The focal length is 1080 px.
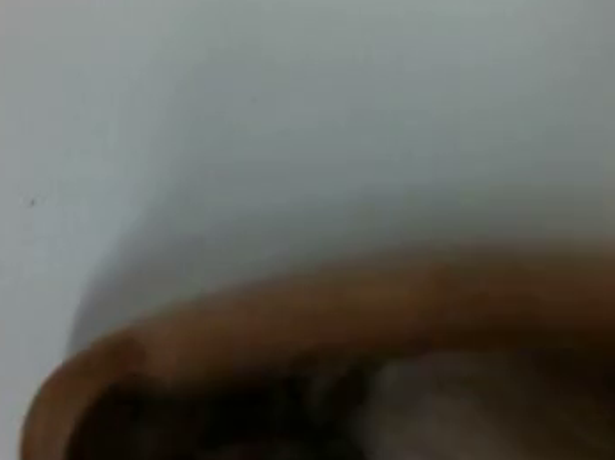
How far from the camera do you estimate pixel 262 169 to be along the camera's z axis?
0.142m

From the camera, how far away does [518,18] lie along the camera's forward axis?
13.5 cm

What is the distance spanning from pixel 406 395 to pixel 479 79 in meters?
0.041

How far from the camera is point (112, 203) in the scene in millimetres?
145

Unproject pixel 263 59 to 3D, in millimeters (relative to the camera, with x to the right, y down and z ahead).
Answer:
(-6, -22, 140)

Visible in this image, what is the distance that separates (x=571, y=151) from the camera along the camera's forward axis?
136 millimetres

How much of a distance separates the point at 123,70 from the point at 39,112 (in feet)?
0.041

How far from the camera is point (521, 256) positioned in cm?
13.6

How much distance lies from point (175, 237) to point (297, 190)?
0.058 feet

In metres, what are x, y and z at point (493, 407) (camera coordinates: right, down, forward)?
(0.023, 0.022, 0.130)

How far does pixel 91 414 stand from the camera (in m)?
0.131

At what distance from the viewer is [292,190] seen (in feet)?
0.465

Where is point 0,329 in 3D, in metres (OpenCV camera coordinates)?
(-0.041, 0.013, 0.149)

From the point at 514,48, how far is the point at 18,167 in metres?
0.067

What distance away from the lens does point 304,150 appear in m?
0.141

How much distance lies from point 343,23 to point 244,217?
28 millimetres

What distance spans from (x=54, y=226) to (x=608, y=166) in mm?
73

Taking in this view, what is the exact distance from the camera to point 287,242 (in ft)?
0.468
